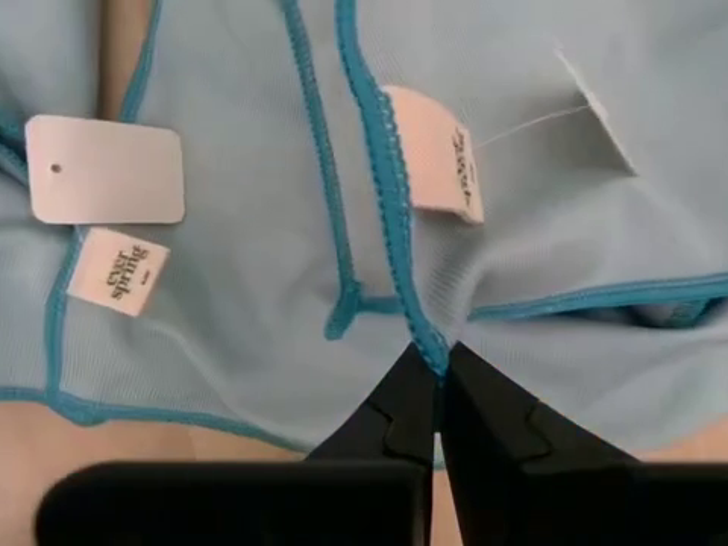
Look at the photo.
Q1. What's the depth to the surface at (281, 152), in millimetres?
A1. 186 mm

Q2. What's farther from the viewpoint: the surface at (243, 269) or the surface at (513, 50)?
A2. the surface at (243, 269)

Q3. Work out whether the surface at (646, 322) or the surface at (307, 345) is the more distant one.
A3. the surface at (307, 345)

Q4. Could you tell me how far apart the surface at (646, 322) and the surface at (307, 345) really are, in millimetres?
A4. 124 mm

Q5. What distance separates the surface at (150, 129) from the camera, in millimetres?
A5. 183 mm

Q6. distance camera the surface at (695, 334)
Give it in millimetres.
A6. 162 mm

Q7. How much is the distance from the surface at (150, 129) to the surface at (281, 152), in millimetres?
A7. 48 mm

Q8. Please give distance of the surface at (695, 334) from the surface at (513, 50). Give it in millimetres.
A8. 116 mm

